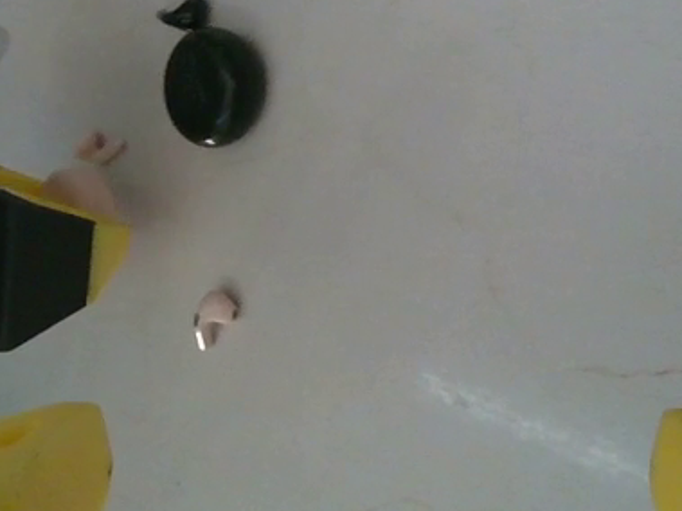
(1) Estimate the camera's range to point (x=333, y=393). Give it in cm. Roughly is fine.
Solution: 29 cm
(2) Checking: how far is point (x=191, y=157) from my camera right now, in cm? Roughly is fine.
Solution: 32 cm
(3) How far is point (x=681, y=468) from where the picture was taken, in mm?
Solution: 87 mm
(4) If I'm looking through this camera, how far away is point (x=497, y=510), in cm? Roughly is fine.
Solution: 25 cm
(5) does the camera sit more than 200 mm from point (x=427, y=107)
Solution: Yep
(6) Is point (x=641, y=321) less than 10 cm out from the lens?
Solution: Nope
